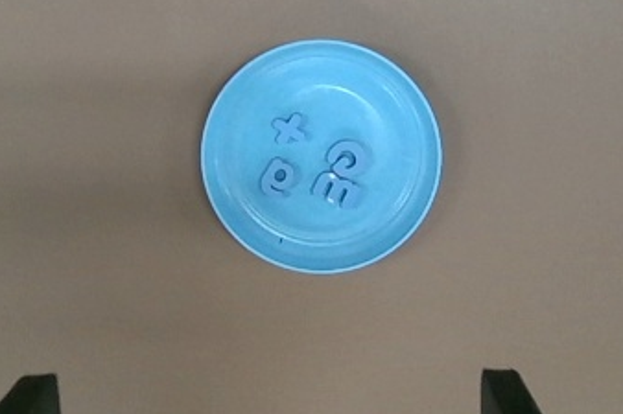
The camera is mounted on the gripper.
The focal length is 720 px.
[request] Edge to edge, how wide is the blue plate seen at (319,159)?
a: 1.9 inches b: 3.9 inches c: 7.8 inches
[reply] c
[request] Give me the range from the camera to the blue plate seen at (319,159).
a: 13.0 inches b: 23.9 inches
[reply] b
